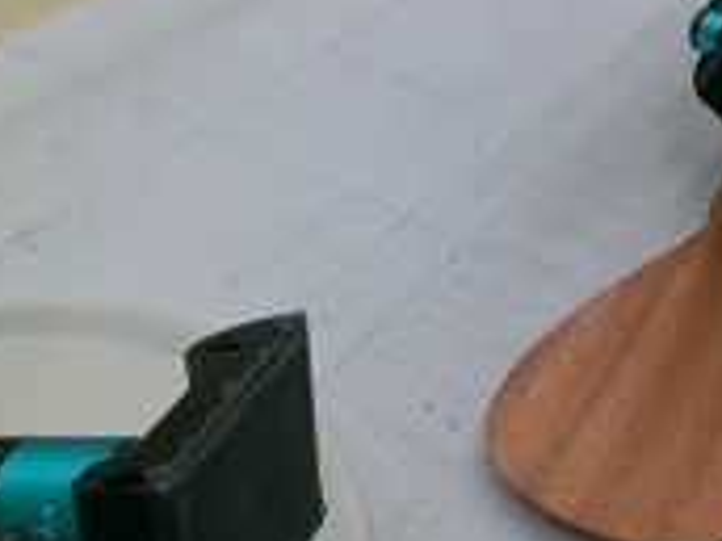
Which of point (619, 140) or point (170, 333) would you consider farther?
point (619, 140)

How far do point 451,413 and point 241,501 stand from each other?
0.172 meters

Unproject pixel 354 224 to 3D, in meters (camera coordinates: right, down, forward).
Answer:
(-0.001, -0.015, 0.318)

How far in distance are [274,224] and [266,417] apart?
0.235 m

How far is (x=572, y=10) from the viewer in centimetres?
41.7

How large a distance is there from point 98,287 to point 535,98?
17.8 cm

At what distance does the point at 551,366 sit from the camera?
0.248m

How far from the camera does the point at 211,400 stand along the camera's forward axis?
3.32 inches

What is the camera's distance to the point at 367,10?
0.433 meters

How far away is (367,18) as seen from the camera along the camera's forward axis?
42.6cm

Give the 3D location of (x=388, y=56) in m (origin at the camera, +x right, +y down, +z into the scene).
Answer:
(0.013, -0.091, 0.399)

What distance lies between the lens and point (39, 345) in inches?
10.82

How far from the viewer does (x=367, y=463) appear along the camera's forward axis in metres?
0.242

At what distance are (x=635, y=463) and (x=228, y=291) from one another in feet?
0.463

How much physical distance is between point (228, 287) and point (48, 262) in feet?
0.207

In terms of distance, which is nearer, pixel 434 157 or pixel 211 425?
pixel 211 425

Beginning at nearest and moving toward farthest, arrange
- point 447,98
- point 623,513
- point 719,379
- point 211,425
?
point 211,425
point 623,513
point 719,379
point 447,98

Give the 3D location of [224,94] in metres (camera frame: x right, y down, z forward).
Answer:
(-0.053, -0.070, 0.388)

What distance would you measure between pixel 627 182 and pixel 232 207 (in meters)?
0.139

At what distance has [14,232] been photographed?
0.334m

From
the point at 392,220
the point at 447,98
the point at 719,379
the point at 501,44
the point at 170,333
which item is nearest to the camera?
the point at 719,379

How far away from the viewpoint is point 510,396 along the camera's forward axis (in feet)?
0.795

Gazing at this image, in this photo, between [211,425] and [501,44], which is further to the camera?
[501,44]
